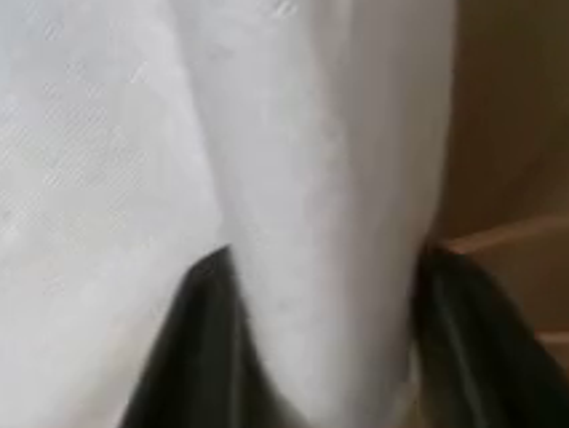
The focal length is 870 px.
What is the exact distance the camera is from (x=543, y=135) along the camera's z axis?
702mm

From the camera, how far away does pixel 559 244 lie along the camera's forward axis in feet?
2.37

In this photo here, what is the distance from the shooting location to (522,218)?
0.75 m

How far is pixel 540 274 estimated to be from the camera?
2.457 ft
